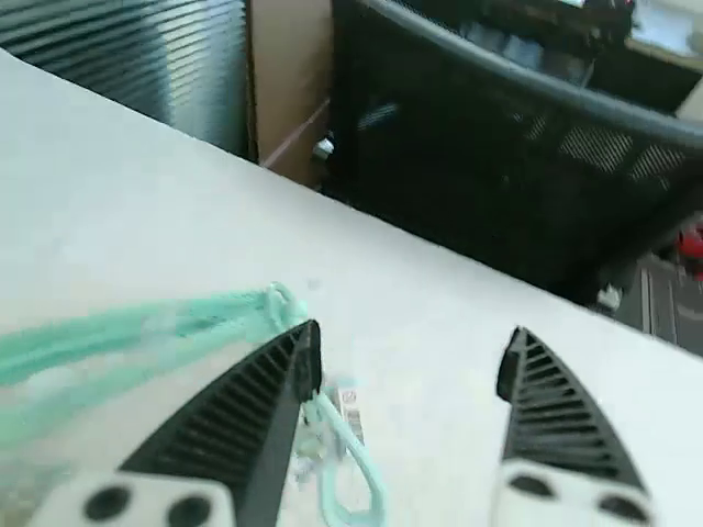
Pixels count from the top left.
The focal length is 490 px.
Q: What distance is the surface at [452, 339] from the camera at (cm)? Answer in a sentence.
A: The range from the camera to the surface at [452, 339] is 44.5 cm.
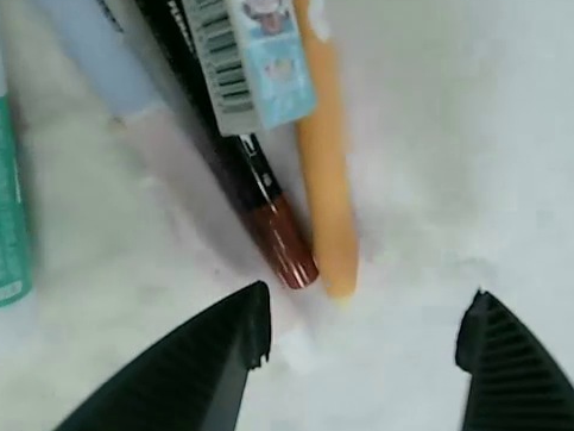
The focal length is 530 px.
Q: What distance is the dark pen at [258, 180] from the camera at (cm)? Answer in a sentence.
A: The range from the camera to the dark pen at [258, 180] is 13.3 cm.
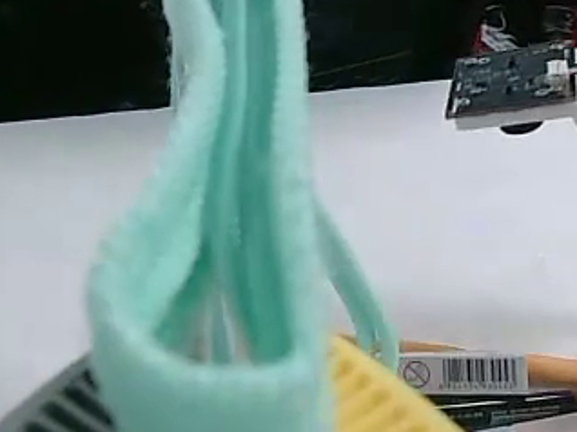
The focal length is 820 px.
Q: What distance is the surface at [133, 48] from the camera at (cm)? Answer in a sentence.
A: The range from the camera to the surface at [133, 48] is 62.8 cm.
